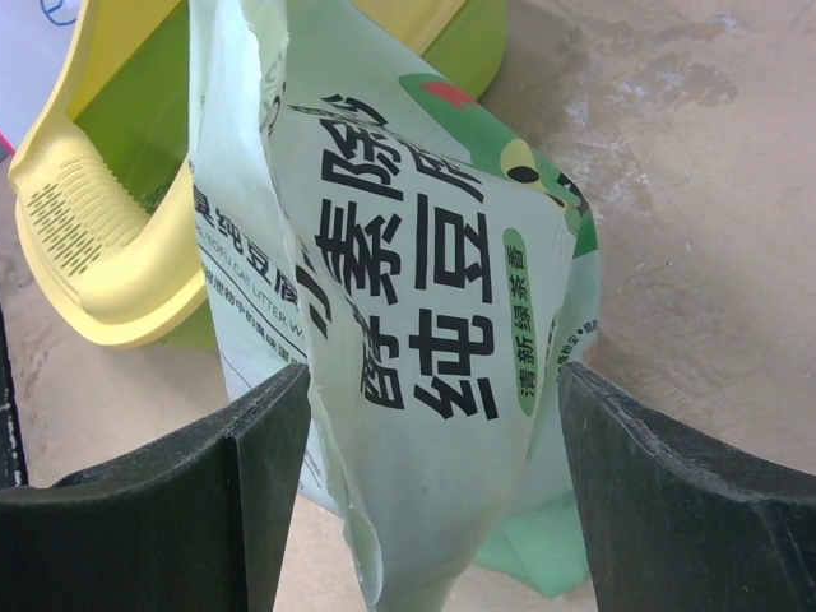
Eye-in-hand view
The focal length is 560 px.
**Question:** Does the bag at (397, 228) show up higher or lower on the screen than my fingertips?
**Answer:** Higher.

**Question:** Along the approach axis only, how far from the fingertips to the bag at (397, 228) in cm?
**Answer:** About 3.3 cm.

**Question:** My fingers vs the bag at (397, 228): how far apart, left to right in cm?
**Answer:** Left 1.0 cm.

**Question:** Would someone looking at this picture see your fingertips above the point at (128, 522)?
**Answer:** Yes.

